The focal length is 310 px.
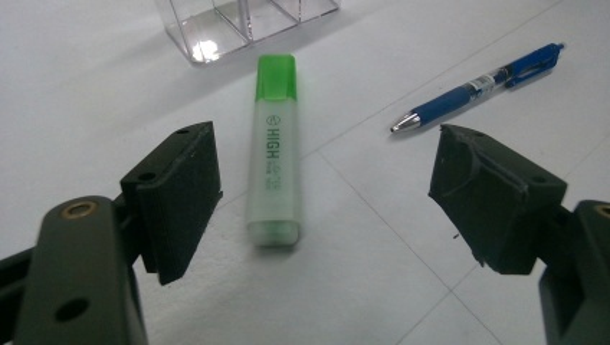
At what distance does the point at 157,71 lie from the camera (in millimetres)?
203

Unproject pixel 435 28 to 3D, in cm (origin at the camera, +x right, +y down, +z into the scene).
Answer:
(9.7, -10.8, 23.1)

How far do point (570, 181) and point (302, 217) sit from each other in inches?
5.54

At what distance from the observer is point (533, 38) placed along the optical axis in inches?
8.89

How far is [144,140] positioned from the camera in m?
0.173

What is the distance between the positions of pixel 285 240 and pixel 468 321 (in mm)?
81

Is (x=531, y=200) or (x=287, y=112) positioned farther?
(x=287, y=112)

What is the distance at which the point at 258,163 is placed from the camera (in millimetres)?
150

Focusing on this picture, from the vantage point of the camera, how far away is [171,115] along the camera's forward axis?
183 mm

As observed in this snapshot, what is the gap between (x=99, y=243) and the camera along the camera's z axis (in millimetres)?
61

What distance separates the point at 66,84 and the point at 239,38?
115mm

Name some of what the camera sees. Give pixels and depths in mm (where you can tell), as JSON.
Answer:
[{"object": "green highlighter", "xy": [275, 151], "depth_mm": 153}, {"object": "clear organizer", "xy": [238, 25]}]

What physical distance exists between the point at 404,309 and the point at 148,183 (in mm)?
109

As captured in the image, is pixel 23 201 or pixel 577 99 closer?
pixel 23 201

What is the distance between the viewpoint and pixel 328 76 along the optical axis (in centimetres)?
20.2

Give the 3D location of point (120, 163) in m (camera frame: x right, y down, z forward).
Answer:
(-0.098, -0.005, 0.164)

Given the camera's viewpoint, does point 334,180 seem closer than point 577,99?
Yes

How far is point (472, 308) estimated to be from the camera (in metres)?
0.129
